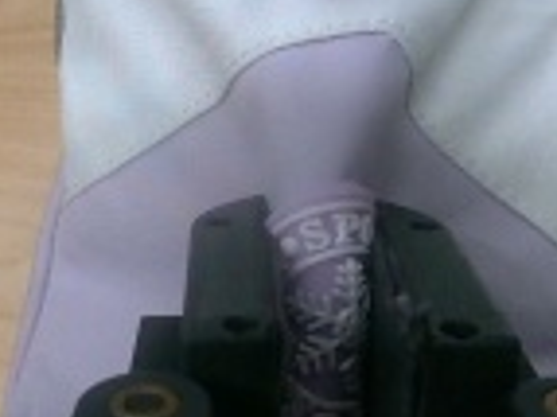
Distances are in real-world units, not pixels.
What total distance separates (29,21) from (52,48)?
0.64 inches

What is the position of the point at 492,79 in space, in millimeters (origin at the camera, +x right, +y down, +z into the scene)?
(28, -17, 114)

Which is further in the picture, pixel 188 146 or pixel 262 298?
pixel 188 146

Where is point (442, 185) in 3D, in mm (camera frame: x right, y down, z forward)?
(21, -3, 109)

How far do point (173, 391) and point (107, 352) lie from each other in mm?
49

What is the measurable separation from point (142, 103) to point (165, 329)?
0.035m

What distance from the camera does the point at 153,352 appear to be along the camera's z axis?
0.084m

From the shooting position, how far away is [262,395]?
7.4 centimetres

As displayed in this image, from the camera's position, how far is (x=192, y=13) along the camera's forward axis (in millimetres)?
107

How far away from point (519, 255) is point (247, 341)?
0.163ft

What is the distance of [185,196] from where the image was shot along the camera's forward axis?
10.9 cm

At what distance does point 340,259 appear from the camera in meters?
0.094

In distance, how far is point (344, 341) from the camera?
92 mm

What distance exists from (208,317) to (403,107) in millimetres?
40

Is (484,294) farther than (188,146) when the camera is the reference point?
No

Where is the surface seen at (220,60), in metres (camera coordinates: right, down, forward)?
(-0.007, -0.018, 0.102)

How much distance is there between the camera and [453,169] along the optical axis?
11.0 cm

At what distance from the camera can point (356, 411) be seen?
9.1cm

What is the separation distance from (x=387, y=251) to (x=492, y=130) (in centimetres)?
3.1

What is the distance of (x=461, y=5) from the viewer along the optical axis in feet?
0.362
